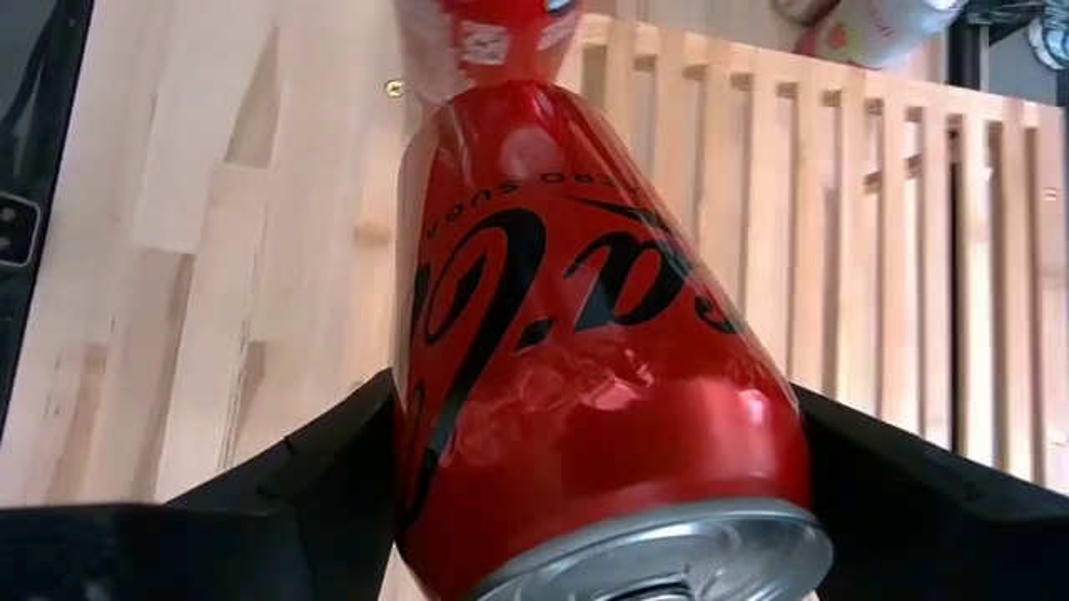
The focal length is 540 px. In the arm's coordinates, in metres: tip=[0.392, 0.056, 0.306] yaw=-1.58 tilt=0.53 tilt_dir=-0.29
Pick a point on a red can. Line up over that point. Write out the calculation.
Red can: pixel (577, 353)
Where the gripper would land: (597, 391)
Gap right in the image: about -0.013 m
Gap up in the image: about 0.006 m
Image right, in the arm's axes = (cos(yaw), sin(yaw)) = (cos(-1.58), sin(-1.58)) = (-0.009, -1.000)
Image up, in the arm's axes = (-sin(yaw), cos(yaw)) = (1.000, -0.009)
Move = gap right * image right + gap up * image up = -0.013 * (-0.009, -1.000) + 0.006 * (1.000, -0.009) = (0.006, 0.013) m
New position = tip + move = (0.392, 0.056) + (0.006, 0.013) = (0.398, 0.069) m
Length of the move = sqrt(0.006^2 + 0.013^2) = 0.014 m
Lined up before the move (within 0.02 m)? 0.014 < 0.02, so yes
